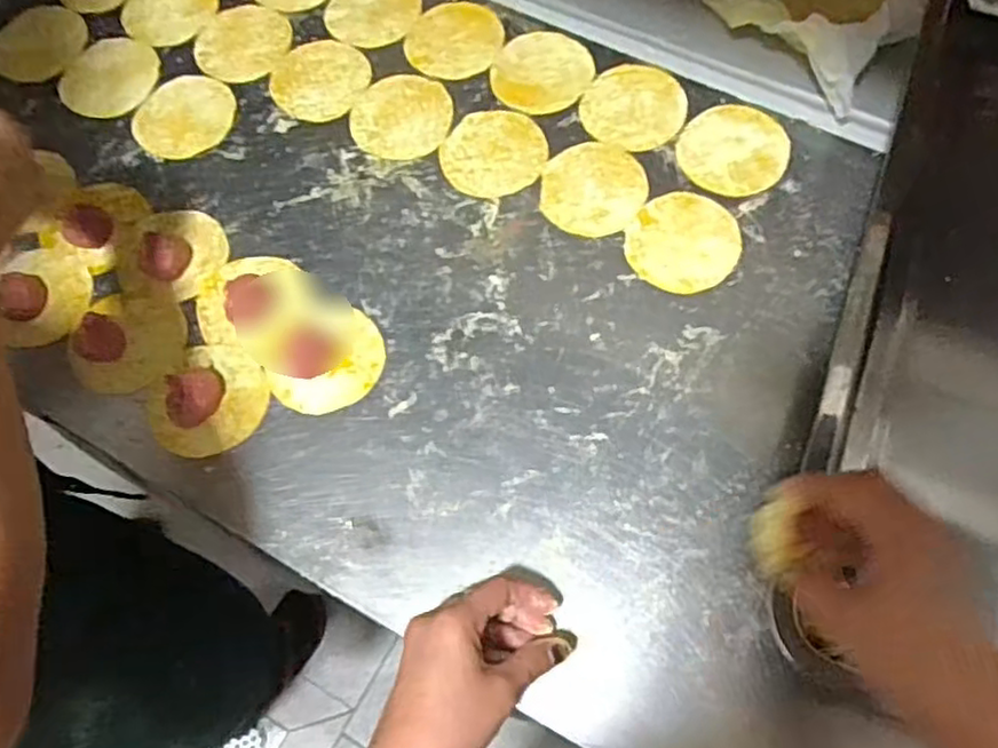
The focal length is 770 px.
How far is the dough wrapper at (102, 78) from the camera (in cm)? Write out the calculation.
Edge pixels: (60, 78), (159, 78)
Physical size ≈ 8.4 cm
Apparent size = 159 − 60 = 99 px
Depth = focal length × physical size / apparent size = 770 × 8.4 / 99 = 65.3 cm
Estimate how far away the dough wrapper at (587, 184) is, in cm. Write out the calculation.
Edge pixels: (539, 191), (649, 191)
Physical size ≈ 8.5 cm
Apparent size = 649 − 539 = 110 px
Depth = focal length × physical size / apparent size = 770 × 8.5 / 110 = 59.5 cm
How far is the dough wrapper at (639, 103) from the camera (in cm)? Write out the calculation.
Edge pixels: (577, 108), (688, 108)
Physical size ≈ 8.9 cm
Apparent size = 688 − 577 = 111 px
Depth = focal length × physical size / apparent size = 770 × 8.9 / 111 = 61.7 cm
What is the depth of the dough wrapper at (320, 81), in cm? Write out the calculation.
Edge pixels: (268, 79), (371, 79)
Physical size ≈ 8.7 cm
Apparent size = 371 − 268 = 103 px
Depth = focal length × physical size / apparent size = 770 × 8.7 / 103 = 65.0 cm
